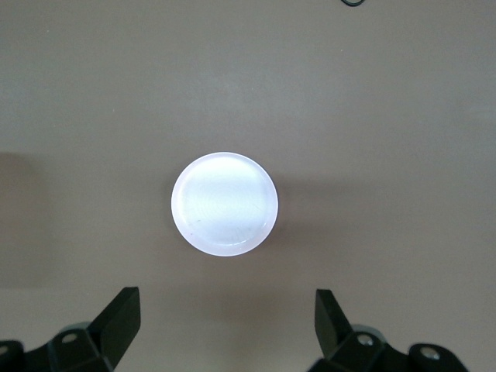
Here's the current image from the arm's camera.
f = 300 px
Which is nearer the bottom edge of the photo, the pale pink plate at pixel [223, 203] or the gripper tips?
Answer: the gripper tips
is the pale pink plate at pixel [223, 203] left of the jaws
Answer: yes
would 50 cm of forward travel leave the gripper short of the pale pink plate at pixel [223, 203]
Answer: no
